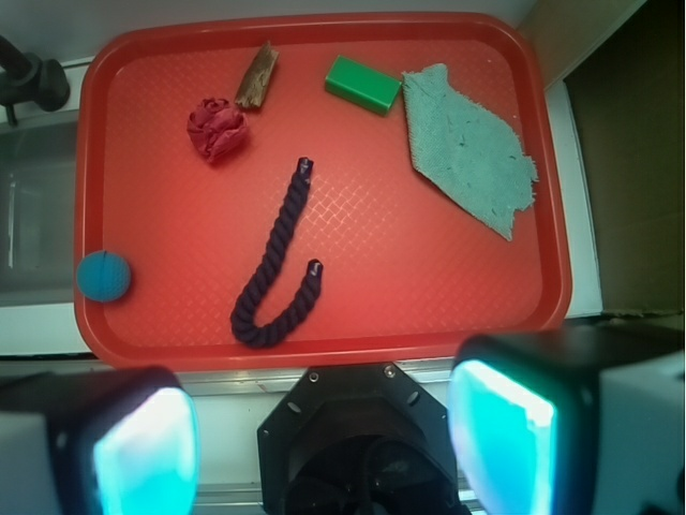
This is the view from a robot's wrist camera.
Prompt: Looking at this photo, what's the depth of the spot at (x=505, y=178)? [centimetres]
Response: About 30.4 centimetres

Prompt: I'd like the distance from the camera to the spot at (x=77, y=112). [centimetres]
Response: About 30.9 centimetres

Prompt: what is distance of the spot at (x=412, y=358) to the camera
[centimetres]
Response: About 27.8 centimetres

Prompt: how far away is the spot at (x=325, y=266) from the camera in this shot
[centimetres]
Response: About 29.4 centimetres

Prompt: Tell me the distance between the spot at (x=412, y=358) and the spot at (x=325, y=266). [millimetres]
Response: About 101 millimetres

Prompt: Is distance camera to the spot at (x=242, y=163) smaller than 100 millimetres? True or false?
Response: False

